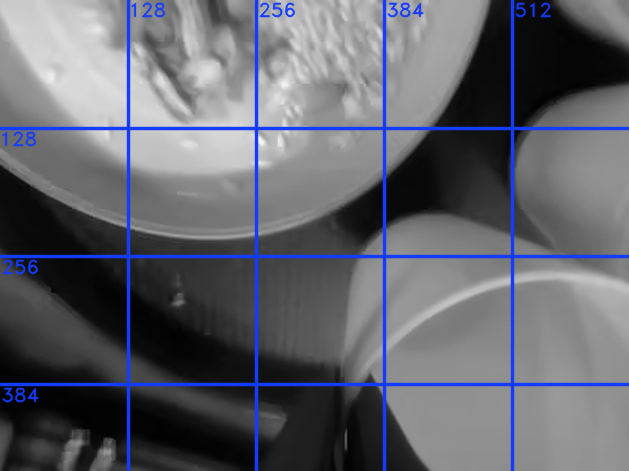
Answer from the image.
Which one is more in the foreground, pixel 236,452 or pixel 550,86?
Of pixel 236,452 and pixel 550,86, nearest the camera position is pixel 550,86.

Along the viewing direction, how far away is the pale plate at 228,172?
The pale plate at 228,172 lies at roughly 6.6 inches from the camera.

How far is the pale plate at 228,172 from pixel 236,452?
A straight line from the pale plate at 228,172 to pixel 236,452 would be 6.0 inches long.

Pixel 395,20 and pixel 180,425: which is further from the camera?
When pixel 395,20 and pixel 180,425 are compared by camera distance, the farther is pixel 180,425.

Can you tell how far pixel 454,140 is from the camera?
The camera is separated from pixel 454,140 by 6.6 inches.

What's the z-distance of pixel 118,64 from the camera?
Pixel 118,64 has a depth from the camera of 6.0 inches.

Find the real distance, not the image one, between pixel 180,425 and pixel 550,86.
The distance from pixel 180,425 to pixel 550,86 is 9.2 inches.

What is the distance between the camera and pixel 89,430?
Seen from the camera, pixel 89,430 lies at a depth of 8.2 inches.

